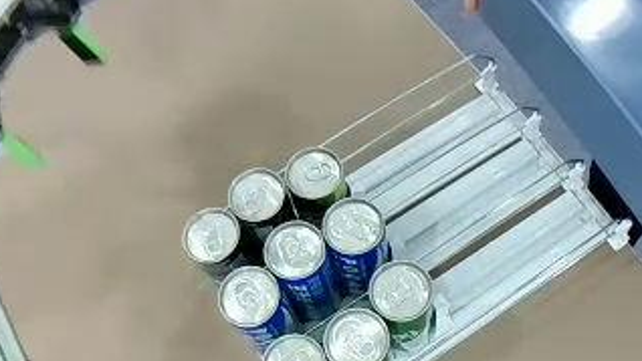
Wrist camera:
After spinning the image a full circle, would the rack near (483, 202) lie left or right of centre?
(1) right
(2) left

1

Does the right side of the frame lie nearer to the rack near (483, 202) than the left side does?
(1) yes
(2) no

1

